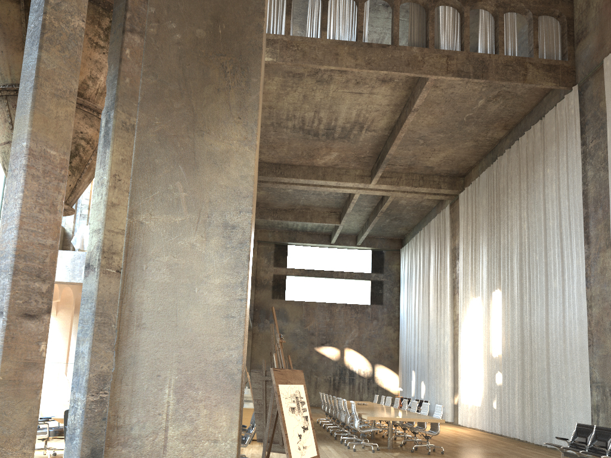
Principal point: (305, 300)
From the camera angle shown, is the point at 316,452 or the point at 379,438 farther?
the point at 379,438

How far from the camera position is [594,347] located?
1153 cm

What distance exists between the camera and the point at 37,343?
12.5 ft

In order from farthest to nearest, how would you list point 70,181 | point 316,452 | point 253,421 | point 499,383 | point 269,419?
point 499,383
point 253,421
point 70,181
point 269,419
point 316,452

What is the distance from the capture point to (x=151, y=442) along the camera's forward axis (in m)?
4.33

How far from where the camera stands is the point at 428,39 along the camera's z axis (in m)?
12.8

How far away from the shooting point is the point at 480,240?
1780 cm

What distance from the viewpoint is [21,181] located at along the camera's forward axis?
381cm

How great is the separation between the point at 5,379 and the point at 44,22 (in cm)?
269

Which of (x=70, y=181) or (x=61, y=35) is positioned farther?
(x=70, y=181)

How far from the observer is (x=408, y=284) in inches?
1052

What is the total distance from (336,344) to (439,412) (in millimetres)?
17073

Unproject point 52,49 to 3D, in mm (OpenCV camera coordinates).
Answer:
(-1942, -1918, 4020)

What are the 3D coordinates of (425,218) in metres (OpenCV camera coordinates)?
(5.70, -3.88, 25.00)

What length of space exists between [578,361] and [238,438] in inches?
392

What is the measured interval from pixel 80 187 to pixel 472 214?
47.8 ft

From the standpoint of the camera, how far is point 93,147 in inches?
285

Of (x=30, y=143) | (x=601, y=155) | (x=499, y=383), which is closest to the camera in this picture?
(x=30, y=143)

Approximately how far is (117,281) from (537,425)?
38.0 ft

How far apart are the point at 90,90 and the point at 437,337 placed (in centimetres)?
1749

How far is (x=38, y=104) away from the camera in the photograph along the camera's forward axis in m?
3.91

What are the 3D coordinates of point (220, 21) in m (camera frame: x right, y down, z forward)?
(-0.80, -2.62, 4.93)

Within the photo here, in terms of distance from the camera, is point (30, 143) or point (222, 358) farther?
point (222, 358)
